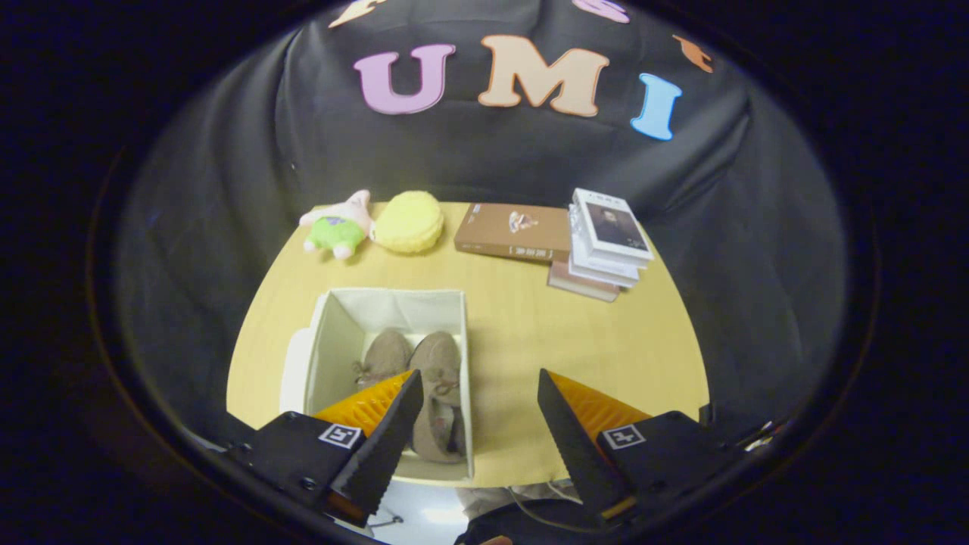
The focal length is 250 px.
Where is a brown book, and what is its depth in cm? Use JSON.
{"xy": [519, 232], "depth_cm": 56.3}
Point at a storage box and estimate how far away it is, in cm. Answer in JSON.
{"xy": [354, 312], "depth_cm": 35.8}
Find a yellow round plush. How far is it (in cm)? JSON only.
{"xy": [409, 225], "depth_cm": 51.5}
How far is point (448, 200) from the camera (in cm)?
84.3
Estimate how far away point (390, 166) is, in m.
0.70
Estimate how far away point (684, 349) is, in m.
0.45
